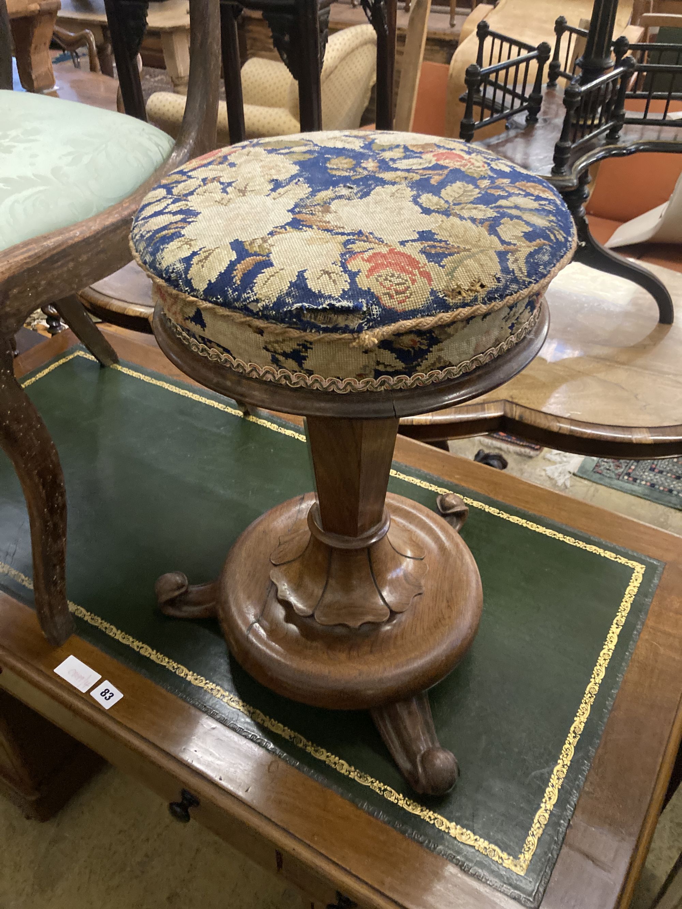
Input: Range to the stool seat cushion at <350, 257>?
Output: 62.1cm
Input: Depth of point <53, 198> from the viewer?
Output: 85.8cm
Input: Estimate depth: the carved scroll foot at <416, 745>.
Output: 87.8cm
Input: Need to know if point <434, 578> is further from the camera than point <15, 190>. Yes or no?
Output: Yes
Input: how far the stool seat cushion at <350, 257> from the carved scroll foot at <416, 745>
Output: 49.6cm
